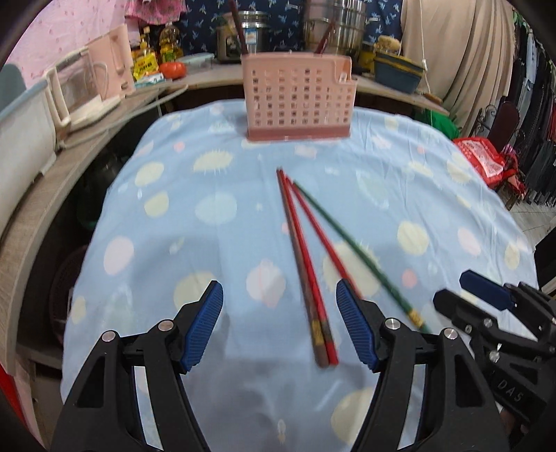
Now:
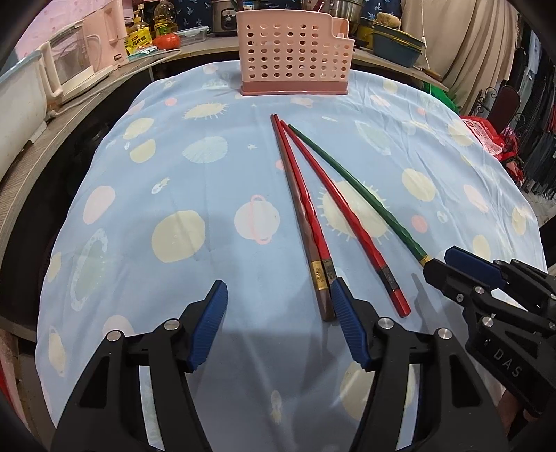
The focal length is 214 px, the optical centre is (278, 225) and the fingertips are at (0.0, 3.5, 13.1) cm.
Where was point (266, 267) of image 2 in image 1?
[274, 327]
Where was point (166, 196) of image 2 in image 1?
[182, 256]
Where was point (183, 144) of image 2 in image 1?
[195, 200]
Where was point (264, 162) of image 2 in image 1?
[270, 224]
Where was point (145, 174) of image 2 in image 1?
[160, 230]
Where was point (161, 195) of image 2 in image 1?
[178, 255]
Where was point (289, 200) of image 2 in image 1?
[294, 266]
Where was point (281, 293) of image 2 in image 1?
[286, 348]
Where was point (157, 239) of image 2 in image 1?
[179, 297]
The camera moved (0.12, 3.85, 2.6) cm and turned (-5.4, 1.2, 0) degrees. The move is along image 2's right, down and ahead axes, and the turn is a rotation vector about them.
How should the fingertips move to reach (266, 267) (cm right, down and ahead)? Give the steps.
Same point in image 1: (274, 327)
Lens distortion: too large to triangulate
Depth: about 14.2 cm
Right of the camera = (x - centre x) * depth / focal length = (266 - 278) * 14.2 / 214 = -0.8 cm
Down from the camera = (y - centre y) * depth / focal length = (267 - 225) * 14.2 / 214 = 2.8 cm
Offset = (right, down, depth) - fingertips = (-0.8, 2.8, 14.2) - (0.0, 3.5, 13.1) = (-0.8, -0.7, 1.1) cm
Would closing now pinch that exact spot? maybe
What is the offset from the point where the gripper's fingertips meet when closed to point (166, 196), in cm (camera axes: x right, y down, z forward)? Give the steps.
Same point in image 1: (182, 256)
Lens distortion: too large to triangulate
Depth: about 17.1 cm
Right of the camera: about -10.0 cm
Down from the camera: about -2.6 cm
Offset = (right, down, depth) - fingertips = (-10.0, -2.6, 17.1) - (0.0, 3.5, 13.1) = (-10.0, -6.1, 4.0) cm
Would closing now pinch that exact spot? no
